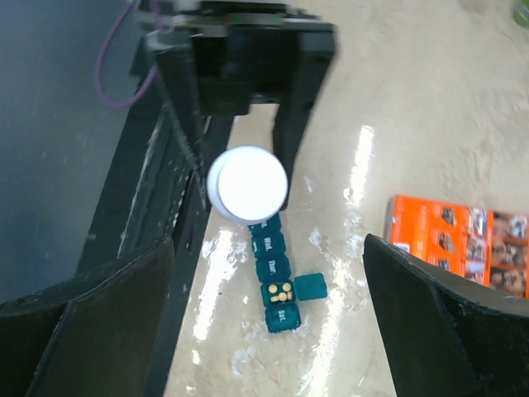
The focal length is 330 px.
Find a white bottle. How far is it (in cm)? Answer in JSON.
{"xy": [246, 184], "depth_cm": 17.8}
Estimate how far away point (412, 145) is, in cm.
42.9
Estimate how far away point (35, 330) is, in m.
0.062
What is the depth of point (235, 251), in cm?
41.7
